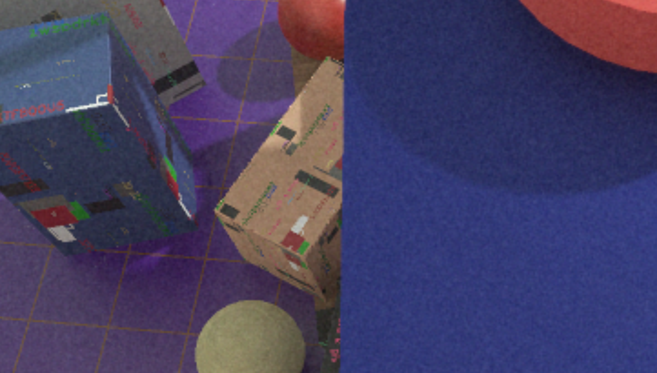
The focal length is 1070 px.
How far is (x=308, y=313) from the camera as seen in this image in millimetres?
723

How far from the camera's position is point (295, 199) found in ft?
2.219

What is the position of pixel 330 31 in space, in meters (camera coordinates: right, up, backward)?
(0.002, 0.109, -0.765)

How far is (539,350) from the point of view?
231 mm

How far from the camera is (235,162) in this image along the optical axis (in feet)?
2.582

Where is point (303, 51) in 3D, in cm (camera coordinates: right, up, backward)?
(-1.7, 9.7, -78.6)

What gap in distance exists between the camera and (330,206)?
670mm

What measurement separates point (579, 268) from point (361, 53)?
8.0cm

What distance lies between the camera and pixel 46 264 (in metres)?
0.775

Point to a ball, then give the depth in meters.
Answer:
[250,353], 0.648 meters

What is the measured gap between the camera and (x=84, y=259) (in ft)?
2.532

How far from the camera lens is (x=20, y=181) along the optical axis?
0.681 meters
